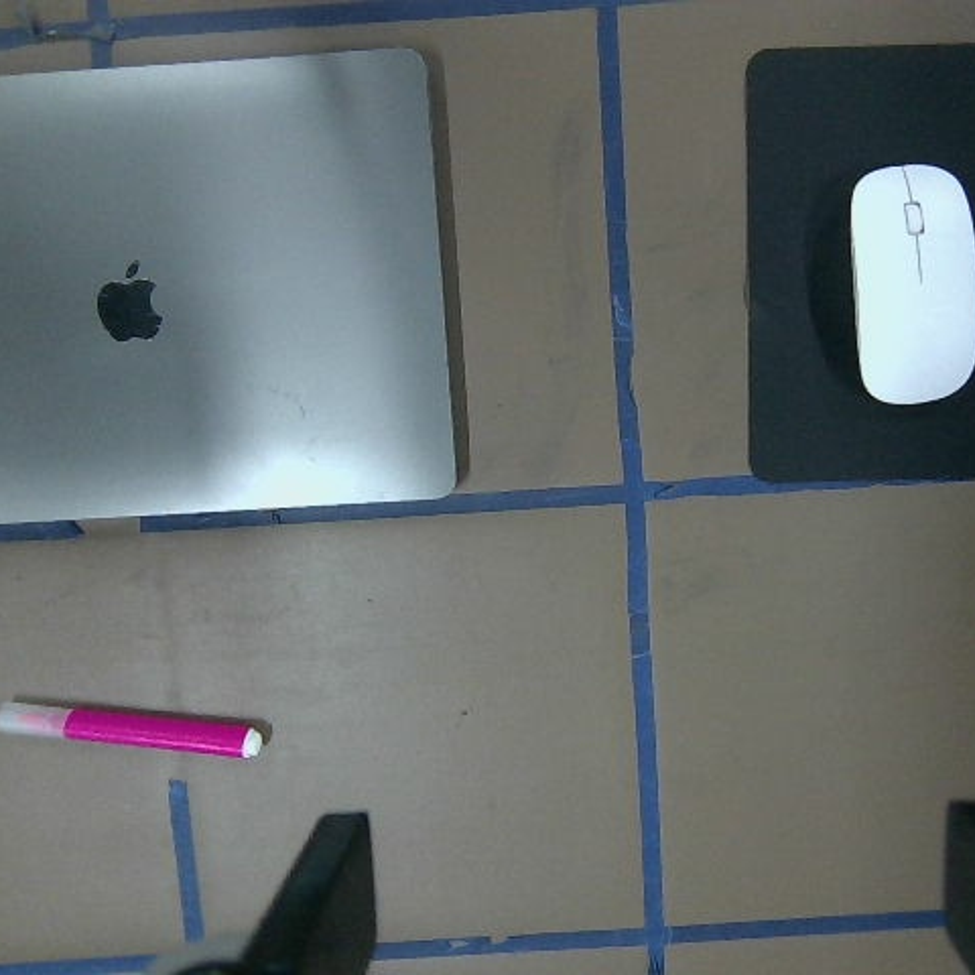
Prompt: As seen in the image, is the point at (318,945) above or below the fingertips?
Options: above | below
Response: below

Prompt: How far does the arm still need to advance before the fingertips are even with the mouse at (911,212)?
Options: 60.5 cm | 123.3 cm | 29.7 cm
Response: 29.7 cm

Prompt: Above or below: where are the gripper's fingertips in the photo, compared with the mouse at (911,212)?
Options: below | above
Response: below

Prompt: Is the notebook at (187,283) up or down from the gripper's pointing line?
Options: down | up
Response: up

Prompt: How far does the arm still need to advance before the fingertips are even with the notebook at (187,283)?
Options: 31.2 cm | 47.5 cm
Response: 31.2 cm

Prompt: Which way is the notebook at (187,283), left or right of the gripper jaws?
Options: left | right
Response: left

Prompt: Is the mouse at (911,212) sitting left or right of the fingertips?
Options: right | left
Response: right

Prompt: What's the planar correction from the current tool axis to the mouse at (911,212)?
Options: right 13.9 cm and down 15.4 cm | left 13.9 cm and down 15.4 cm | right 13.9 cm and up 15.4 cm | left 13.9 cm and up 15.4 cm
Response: right 13.9 cm and up 15.4 cm

